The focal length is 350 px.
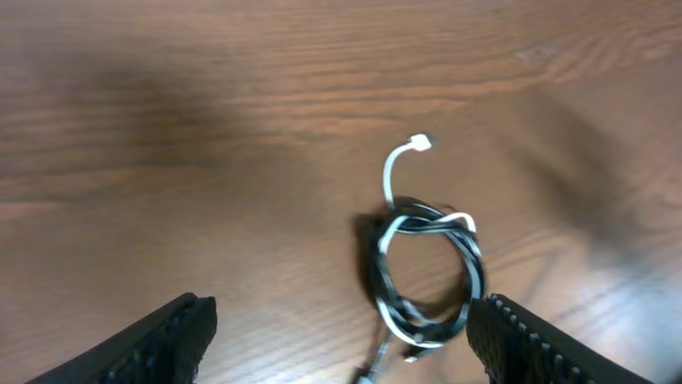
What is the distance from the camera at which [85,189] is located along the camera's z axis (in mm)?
231

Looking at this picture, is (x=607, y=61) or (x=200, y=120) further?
(x=607, y=61)

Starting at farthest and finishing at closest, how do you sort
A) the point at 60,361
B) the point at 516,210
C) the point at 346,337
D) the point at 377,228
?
the point at 516,210, the point at 377,228, the point at 346,337, the point at 60,361

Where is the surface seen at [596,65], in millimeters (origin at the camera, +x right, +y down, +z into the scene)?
(362, -182, 491)

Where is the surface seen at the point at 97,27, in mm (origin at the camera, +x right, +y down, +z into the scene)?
(-187, -125, 260)

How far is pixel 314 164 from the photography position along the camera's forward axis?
11.65 inches

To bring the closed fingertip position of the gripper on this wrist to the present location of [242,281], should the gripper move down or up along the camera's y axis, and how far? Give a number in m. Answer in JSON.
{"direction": "down", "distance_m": 0.031}

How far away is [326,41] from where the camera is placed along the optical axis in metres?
0.333

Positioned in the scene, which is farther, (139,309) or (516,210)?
(516,210)

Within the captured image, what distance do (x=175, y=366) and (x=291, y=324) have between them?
183mm

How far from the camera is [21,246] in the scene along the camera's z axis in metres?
0.212

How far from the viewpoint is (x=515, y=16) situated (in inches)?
17.80

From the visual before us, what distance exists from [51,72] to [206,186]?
13.1 centimetres

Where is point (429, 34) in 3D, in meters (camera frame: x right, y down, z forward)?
(0.097, -0.177, 0.386)

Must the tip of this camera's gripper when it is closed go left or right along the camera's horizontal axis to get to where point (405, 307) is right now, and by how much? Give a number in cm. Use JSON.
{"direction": "right", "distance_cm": 5.1}

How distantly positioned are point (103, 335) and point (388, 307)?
19.3 cm

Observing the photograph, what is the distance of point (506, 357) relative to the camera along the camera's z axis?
0.083 m

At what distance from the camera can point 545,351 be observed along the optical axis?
6.8 cm

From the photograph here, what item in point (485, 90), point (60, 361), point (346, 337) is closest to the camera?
point (60, 361)

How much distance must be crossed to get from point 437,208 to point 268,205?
15.9cm

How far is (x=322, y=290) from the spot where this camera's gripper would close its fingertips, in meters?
0.182

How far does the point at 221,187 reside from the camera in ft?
0.865

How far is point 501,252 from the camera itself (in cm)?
34.5

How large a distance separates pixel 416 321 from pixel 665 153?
1.607 feet

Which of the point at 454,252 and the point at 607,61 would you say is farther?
the point at 607,61

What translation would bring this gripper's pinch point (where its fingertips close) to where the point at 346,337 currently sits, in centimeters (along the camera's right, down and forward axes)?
(0.4, 7.9, 17.4)

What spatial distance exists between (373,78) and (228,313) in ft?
0.810
